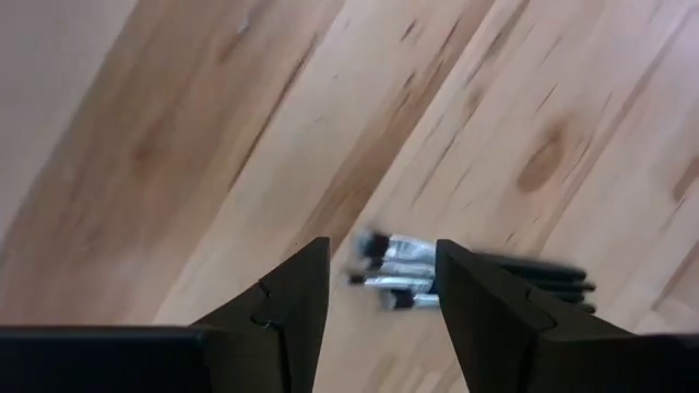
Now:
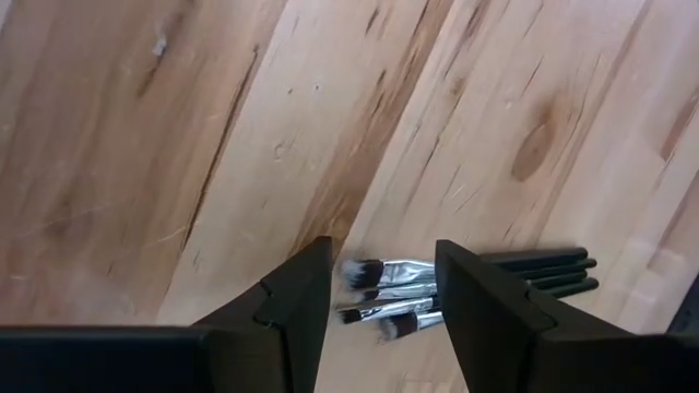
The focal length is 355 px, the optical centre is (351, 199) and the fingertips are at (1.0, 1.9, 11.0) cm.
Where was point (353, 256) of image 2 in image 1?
[366, 226]
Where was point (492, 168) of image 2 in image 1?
[500, 174]
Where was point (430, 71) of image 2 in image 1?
[453, 79]
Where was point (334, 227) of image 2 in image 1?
[353, 199]
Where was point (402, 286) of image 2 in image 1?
[405, 263]
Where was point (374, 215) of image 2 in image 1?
[389, 195]
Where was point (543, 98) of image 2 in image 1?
[554, 121]
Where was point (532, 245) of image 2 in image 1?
[533, 255]
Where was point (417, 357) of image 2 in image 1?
[412, 339]
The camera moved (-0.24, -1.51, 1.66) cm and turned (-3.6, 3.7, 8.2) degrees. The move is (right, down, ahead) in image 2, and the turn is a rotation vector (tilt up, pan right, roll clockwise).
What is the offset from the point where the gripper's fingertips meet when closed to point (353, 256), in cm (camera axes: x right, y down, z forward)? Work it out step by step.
Same point in image 1: (366, 226)
Lens distortion: small
Corrected for the turn = (366, 226) rotated by (3.6, -3.7, -8.2) degrees = (345, 203)
Disparity in y = 203 - 256 = -53 px
Pixels from centre = 203 - 199 = 4 px
Depth = (focal length * move down - pixels from centre * move ahead) / disparity = (355 * (-1.51) - 4 * 1.66) / (-53) = (-536.05 - 6.64) / (-53) = -542.69 / (-53) = 10.2 cm
Right of the camera = (x - centre x) * depth / focal length = (353 - 351) * 10.2 / 355 = 0.1 cm
Down from the camera = (y - centre y) * depth / focal length = (256 - 199) * 10.2 / 355 = 1.6 cm
From the fingertips = (right, down, depth) - fingertips = (0.1, 1.6, 10.2) - (1.0, 1.9, 11.0) = (-0.9, -0.3, -0.8) cm
Between the fingers? yes
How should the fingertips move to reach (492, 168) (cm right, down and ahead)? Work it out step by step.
Same point in image 1: (500, 174)
Lens distortion: small
Corrected for the turn = (500, 174) rotated by (3.6, -3.7, -8.2) degrees = (468, 133)
Disparity in y = 133 - 168 = -35 px
Pixels from centre = 133 - 199 = -66 px
Depth = (focal length * move down - pixels from centre * move ahead) / disparity = (355 * (-1.51) - (-66) * 1.66) / (-35) = (-536.05 - (-109.56)) / (-35) = -426.49 / (-35) = 12.2 cm
Right of the camera = (x - centre x) * depth / focal length = (492 - 351) * 12.2 / 355 = 4.8 cm
Down from the camera = (y - centre y) * depth / focal length = (168 - 199) * 12.2 / 355 = -1.1 cm
From the fingertips = (right, down, depth) - fingertips = (4.8, -1.1, 12.2) - (1.0, 1.9, 11.0) = (3.8, -3.0, 1.2) cm
Between the fingers? no
